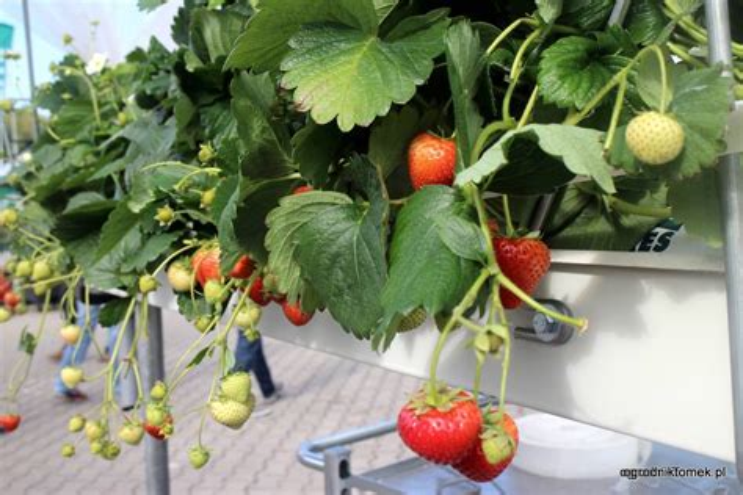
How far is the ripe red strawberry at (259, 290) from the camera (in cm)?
69.1
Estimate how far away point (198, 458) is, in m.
0.764
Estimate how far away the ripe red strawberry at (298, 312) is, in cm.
65.4
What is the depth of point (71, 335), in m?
1.079
